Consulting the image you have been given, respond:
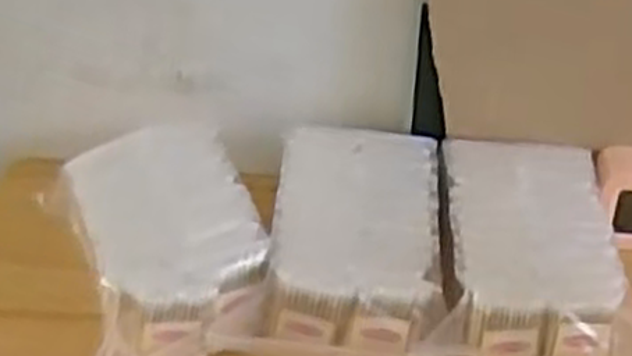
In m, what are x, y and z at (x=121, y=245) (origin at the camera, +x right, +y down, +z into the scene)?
(-0.138, 0.048, 0.775)

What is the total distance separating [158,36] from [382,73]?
0.19 meters

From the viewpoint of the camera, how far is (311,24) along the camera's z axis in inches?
34.69

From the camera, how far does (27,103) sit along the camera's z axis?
951mm

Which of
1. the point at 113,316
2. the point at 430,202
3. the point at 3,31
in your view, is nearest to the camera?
the point at 113,316

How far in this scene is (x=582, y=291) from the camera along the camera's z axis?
0.76 metres

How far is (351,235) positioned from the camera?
2.614ft

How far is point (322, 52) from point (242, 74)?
0.07 meters

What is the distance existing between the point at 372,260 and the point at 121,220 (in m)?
0.18

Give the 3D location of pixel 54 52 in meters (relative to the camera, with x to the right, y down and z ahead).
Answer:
(-0.222, -0.107, 0.928)

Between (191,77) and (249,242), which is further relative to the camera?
(191,77)

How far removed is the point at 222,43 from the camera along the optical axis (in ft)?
2.94

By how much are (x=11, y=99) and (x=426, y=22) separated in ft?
1.22

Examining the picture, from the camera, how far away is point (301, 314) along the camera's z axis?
762 millimetres

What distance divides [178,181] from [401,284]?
0.20 metres

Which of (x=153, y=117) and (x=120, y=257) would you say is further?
(x=153, y=117)

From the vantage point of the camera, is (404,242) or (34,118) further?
(34,118)

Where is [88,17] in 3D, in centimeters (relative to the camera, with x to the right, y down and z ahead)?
(-19.0, -13.5, 91.1)

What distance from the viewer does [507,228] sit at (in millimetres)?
804

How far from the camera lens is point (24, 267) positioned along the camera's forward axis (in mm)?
869

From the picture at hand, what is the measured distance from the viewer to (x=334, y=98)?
0.91 metres

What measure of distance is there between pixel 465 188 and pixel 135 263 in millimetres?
261

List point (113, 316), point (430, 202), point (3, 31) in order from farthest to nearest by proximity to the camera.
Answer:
point (3, 31) > point (430, 202) > point (113, 316)
